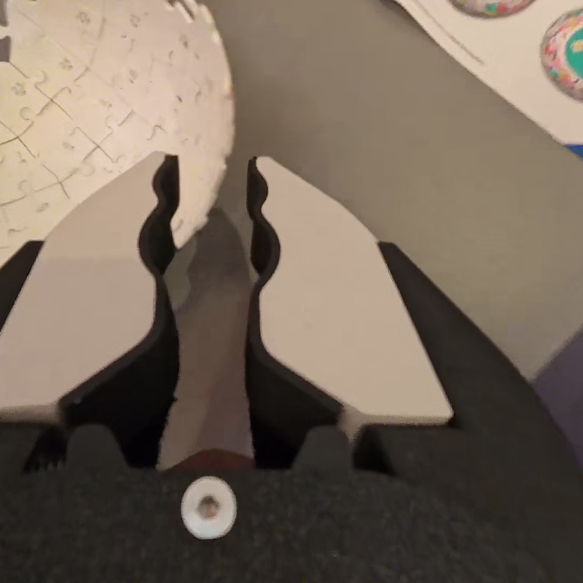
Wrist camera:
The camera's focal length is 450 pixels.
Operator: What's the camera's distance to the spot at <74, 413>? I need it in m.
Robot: Estimated at 0.063 metres.
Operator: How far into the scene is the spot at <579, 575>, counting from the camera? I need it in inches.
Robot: Depth: 2.4 inches.
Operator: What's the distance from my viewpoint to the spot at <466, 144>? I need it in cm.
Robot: About 19.5 centimetres.
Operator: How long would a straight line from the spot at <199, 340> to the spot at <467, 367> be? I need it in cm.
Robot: About 13.4 centimetres.
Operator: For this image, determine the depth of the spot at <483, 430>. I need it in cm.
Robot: Approximately 7.2 centimetres.
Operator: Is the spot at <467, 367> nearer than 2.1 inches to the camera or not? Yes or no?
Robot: No.
